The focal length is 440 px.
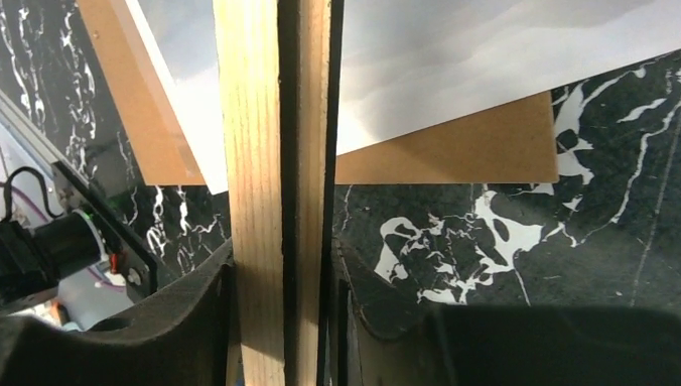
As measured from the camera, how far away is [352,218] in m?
0.23

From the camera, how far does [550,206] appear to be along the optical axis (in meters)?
0.16

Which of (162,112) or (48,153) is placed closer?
(162,112)

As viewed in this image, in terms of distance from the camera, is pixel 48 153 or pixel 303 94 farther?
pixel 48 153

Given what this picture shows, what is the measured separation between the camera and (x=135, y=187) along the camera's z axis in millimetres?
375

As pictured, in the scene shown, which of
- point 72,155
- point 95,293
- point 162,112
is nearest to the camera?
point 162,112

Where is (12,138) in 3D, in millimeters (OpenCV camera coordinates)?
(-448, -74, 560)

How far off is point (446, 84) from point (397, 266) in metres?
0.10

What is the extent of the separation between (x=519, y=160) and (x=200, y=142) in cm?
19.3

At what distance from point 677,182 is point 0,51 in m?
0.60

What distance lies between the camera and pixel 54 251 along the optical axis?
41.4cm

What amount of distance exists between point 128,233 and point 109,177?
62 mm

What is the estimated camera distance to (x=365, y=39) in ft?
0.58

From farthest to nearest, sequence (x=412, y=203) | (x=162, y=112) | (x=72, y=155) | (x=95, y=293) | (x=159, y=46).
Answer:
(x=95, y=293) > (x=72, y=155) > (x=162, y=112) > (x=159, y=46) > (x=412, y=203)

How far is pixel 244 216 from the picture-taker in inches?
4.19

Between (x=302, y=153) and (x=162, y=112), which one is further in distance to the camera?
(x=162, y=112)

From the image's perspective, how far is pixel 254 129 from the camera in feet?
0.31

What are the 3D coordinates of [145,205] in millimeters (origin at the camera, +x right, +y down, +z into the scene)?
(-174, 11, 377)

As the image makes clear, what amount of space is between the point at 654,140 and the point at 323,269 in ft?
0.35

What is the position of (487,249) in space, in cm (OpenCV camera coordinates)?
(6.1, 2.4, 18.7)

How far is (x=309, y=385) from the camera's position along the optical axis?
0.462 ft

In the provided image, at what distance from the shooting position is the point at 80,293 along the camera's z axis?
626mm

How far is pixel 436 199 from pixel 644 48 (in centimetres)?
9.0
